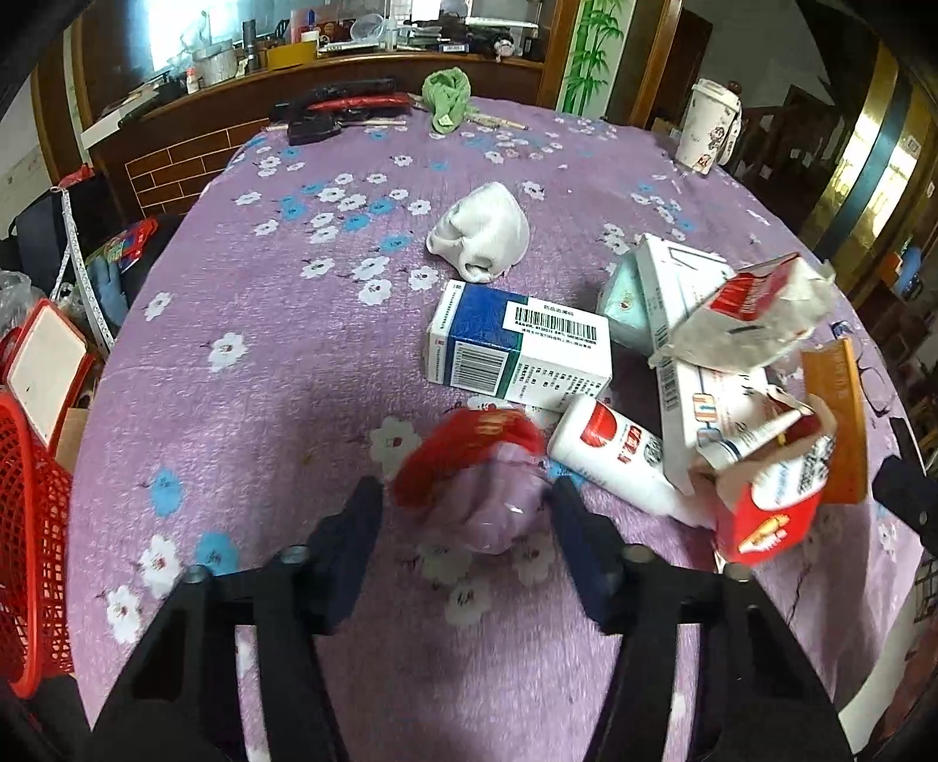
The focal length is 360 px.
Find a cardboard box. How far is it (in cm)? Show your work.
Pixel: (493, 342)
Endpoints: (429, 326), (611, 371)
Apparent size = sqrt((611 - 429)^2 + (371 - 326)^2) = 187 px
Real size ≈ 7.6 cm
Distance from the camera = focal length * real size / apparent size = 360 * 7.6 / 187 = 14.6 cm
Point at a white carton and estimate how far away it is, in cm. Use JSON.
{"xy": [704, 405], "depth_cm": 11.8}
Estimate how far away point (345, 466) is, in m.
0.140
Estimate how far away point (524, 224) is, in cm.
18.7
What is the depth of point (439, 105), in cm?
36.9
